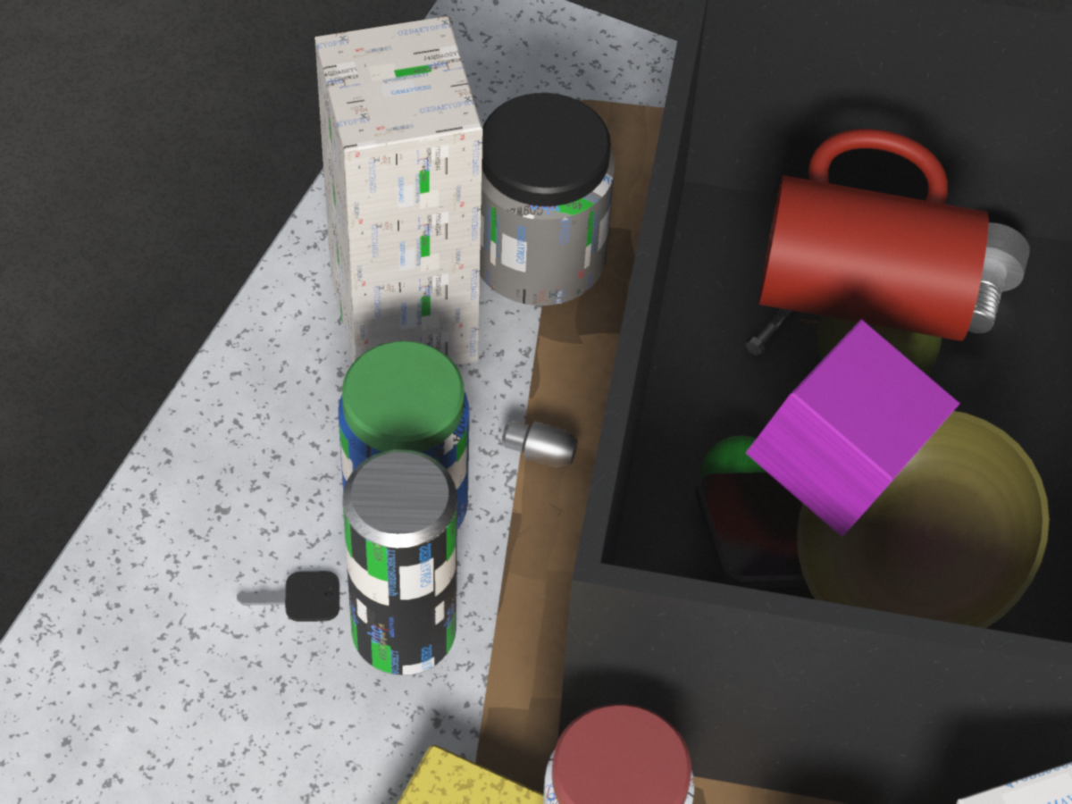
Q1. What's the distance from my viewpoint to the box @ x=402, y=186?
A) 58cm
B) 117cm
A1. B

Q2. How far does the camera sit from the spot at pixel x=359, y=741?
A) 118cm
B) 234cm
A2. A

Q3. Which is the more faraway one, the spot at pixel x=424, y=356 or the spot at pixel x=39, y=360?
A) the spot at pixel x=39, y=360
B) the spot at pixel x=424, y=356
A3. A

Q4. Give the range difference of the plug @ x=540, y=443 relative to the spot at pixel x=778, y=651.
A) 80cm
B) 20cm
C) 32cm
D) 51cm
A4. B

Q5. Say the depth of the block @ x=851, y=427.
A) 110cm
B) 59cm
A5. A

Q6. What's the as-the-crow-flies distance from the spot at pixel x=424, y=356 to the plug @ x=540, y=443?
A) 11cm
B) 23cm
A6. A

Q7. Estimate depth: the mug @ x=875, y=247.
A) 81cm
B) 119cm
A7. B

